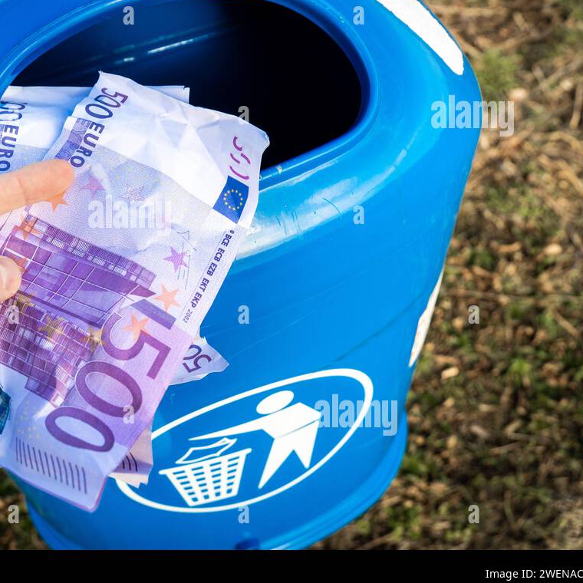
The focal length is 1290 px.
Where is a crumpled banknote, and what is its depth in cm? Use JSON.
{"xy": [103, 289], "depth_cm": 47.6}
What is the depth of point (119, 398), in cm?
47.4
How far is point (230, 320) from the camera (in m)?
0.487
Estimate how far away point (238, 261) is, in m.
0.479
